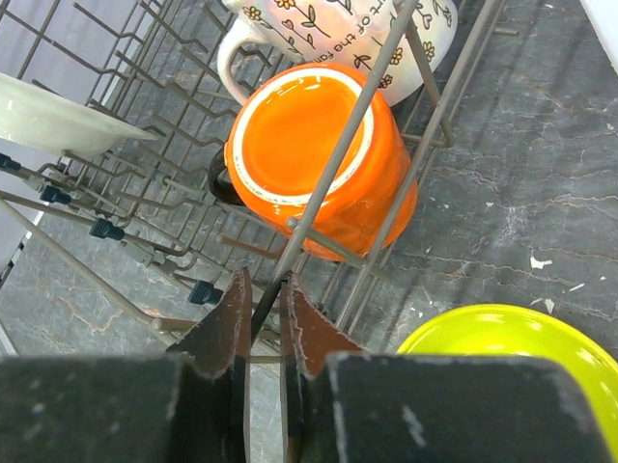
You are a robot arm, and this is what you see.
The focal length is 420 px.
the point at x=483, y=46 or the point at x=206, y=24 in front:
point at x=483, y=46
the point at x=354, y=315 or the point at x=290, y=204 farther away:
point at x=354, y=315
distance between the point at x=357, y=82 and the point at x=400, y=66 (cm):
6.4
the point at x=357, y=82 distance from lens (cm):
19.2
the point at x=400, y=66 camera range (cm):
24.1
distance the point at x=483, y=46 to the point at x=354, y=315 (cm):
20.7
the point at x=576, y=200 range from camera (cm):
26.1
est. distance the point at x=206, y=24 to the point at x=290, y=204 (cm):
36.3
